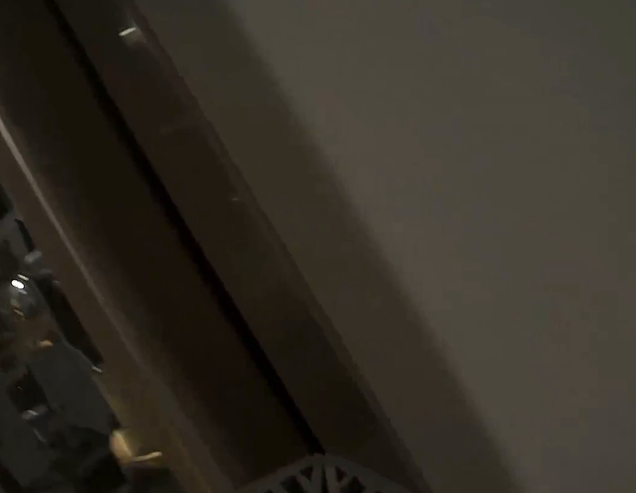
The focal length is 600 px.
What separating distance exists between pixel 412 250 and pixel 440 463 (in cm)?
6.8

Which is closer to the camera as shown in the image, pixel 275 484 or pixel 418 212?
pixel 275 484

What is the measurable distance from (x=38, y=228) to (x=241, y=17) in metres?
0.089

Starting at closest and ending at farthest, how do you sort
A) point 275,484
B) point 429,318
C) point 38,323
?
point 275,484 < point 38,323 < point 429,318

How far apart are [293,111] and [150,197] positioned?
55 mm

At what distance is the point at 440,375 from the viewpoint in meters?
0.178

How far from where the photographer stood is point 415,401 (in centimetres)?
18.1

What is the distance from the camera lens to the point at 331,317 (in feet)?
0.612

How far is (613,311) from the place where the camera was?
162 mm

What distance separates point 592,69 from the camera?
0.158 m

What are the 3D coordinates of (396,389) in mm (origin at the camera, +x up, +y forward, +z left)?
(-44, 183, -25)

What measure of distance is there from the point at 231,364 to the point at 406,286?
0.058 metres

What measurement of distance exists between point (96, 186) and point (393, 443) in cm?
11.8

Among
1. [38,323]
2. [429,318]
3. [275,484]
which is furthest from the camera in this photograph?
[429,318]

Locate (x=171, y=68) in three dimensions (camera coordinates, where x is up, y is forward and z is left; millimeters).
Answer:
(58, 193, 47)

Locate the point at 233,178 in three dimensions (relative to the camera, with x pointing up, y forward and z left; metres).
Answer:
(0.022, 0.189, 0.027)

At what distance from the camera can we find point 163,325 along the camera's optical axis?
0.155 m

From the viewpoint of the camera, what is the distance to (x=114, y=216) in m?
0.165

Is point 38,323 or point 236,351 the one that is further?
point 236,351

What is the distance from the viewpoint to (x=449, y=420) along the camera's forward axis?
17.9cm

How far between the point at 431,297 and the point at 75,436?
0.356 feet

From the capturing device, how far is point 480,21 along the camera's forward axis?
166 mm

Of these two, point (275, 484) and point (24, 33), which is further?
point (24, 33)
